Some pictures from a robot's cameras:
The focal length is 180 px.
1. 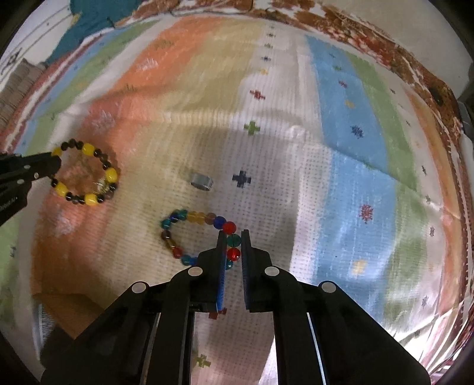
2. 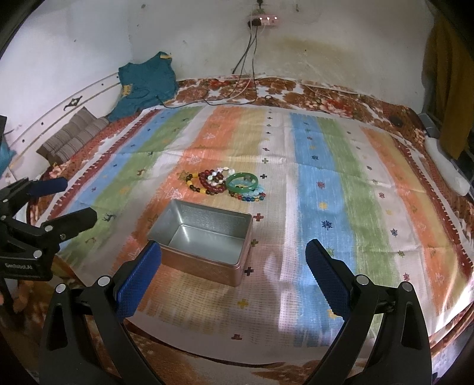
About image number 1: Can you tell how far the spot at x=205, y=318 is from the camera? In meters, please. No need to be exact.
The camera is 0.12 m from the spot at x=205, y=318.
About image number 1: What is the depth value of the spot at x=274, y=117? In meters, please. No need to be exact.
It's roughly 0.18 m from the lens.
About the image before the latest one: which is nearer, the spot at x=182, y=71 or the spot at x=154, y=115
The spot at x=154, y=115 is the nearer one.
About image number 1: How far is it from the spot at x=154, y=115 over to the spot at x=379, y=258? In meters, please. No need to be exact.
Close to 0.30 m.
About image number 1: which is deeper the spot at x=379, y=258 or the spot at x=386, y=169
The spot at x=386, y=169, I'd say.
